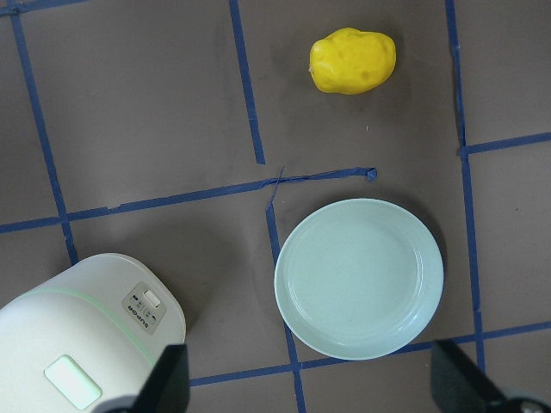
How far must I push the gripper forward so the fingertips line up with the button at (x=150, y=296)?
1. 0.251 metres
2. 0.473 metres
1
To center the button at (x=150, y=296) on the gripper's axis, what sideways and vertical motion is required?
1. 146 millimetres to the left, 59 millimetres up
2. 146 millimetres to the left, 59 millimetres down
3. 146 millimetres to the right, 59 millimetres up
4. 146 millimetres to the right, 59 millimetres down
2
